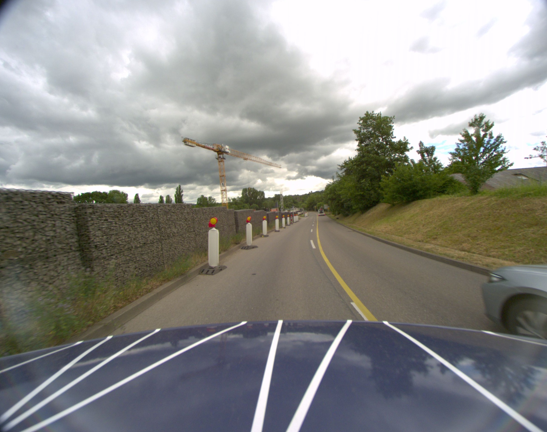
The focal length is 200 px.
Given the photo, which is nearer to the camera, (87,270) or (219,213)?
(87,270)

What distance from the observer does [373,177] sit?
1042 inches

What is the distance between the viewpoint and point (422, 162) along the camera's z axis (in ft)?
58.3

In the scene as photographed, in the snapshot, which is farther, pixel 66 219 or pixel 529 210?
pixel 529 210

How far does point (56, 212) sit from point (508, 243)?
1142cm

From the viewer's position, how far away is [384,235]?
13577 millimetres

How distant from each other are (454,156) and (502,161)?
2.22m

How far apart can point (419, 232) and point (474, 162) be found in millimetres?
6354

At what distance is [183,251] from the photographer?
22.7 feet

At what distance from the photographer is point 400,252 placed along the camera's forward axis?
333 inches

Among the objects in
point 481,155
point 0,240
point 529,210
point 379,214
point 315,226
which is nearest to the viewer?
point 0,240

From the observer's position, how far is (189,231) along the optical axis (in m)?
7.34

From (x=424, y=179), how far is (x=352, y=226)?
8104 mm

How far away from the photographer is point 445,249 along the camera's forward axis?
7.85 m

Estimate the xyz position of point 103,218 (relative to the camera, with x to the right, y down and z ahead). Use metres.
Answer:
(-3.30, 0.06, 4.12)

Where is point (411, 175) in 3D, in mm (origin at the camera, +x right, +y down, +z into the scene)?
(12340, -3581, 17714)

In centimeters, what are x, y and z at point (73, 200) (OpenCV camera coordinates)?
(-7353, -576, 7846)

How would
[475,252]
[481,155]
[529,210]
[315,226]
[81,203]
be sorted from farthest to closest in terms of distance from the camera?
[81,203]
[315,226]
[481,155]
[529,210]
[475,252]

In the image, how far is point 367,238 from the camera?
13.0 metres

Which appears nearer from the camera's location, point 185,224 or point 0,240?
point 0,240

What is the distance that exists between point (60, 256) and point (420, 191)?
2137 centimetres

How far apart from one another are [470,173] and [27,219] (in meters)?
17.8

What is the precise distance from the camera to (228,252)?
866cm
